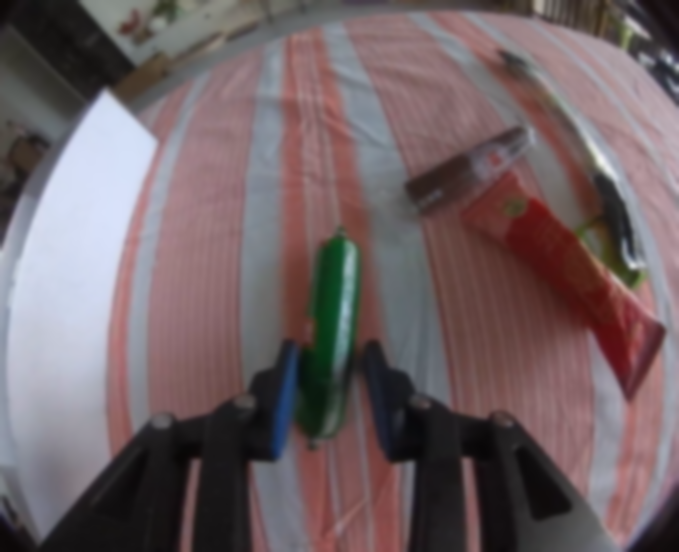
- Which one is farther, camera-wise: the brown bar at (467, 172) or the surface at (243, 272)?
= surface at (243, 272)
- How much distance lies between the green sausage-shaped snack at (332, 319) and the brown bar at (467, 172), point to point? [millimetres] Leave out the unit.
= 99
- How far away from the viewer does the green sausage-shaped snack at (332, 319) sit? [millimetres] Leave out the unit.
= 114
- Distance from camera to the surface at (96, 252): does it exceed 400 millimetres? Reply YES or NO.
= NO
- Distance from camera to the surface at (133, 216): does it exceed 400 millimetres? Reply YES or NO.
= NO
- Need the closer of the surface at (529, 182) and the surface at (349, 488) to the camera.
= surface at (349, 488)
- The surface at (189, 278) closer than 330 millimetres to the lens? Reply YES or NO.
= YES
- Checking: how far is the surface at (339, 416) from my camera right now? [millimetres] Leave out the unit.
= 110
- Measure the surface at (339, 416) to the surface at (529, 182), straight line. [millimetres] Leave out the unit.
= 163
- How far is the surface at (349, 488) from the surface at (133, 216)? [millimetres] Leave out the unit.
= 268
